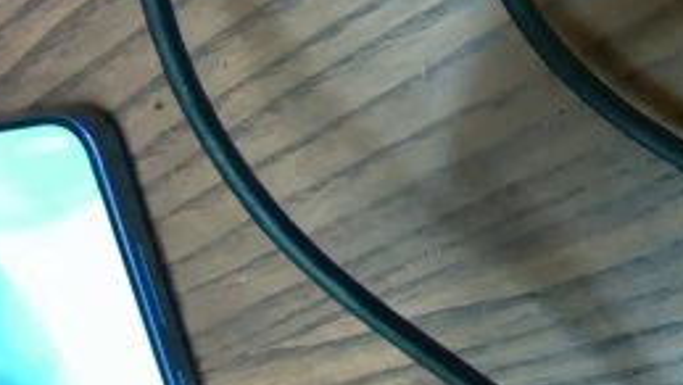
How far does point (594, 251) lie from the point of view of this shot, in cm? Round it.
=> 16
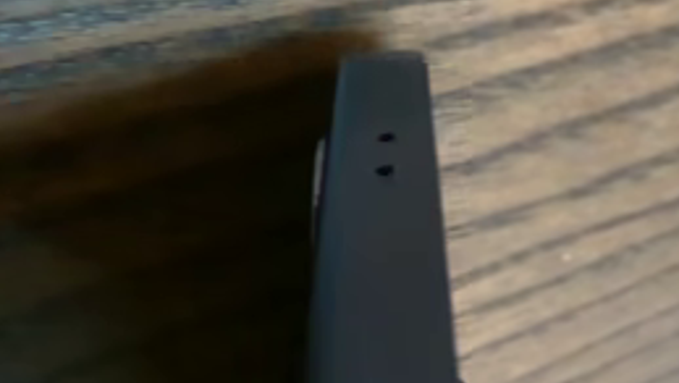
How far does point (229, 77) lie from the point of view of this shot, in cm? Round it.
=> 7
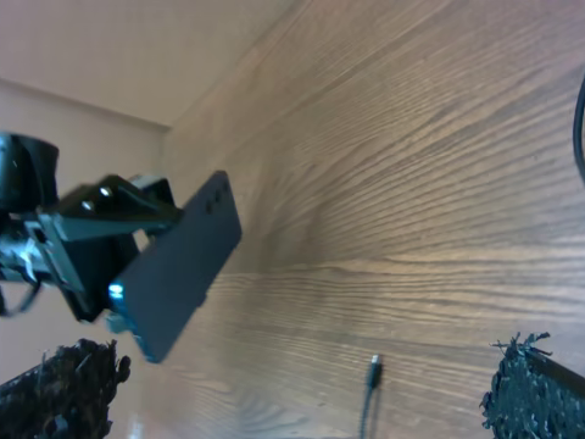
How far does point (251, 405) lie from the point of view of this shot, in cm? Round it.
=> 52
